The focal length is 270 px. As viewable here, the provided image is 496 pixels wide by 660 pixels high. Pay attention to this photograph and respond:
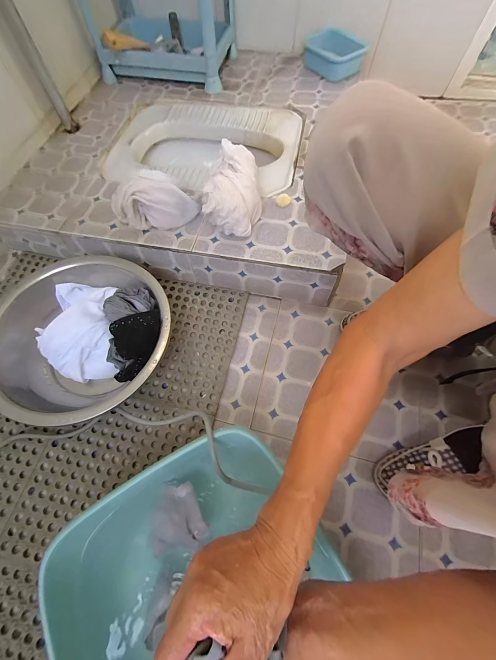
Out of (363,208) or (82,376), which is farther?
(82,376)

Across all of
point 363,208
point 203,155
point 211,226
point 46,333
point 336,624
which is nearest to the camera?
point 336,624

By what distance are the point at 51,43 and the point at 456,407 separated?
4.385ft

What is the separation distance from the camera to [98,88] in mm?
894

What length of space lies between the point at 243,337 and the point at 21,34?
827mm

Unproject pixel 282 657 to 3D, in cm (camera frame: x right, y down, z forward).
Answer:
(2.6, 25.0, 18.4)

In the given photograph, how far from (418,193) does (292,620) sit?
1.381ft

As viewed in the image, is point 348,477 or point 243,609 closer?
point 243,609

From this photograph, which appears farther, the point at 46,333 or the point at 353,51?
the point at 353,51

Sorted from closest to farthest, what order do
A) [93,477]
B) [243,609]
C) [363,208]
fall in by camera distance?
[243,609] < [363,208] < [93,477]

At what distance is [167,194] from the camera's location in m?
0.530

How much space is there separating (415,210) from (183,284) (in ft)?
1.518

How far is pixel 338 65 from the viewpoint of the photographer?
82.4 cm

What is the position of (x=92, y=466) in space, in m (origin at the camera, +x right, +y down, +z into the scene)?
(-0.278, 0.246, 0.449)

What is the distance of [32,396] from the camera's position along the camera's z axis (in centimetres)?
44.3

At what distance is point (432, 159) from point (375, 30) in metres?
1.197

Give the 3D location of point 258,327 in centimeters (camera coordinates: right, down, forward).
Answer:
(2.0, 0.0, 58.2)

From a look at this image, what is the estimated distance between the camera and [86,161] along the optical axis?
724 millimetres

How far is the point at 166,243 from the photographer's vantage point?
0.562 m

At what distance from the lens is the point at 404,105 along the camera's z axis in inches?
11.55

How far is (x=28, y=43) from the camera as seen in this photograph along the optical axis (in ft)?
2.118

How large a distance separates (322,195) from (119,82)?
98.1cm

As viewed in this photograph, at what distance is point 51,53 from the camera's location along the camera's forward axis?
2.596 ft
